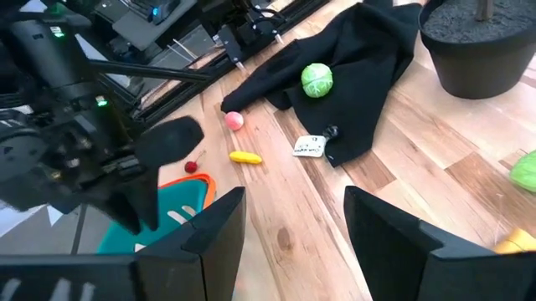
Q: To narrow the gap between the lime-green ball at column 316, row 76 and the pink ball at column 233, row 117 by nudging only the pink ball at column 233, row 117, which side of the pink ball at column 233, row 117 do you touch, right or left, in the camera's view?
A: Left.
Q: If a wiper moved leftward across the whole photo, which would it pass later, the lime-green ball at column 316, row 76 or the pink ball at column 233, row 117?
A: The pink ball.
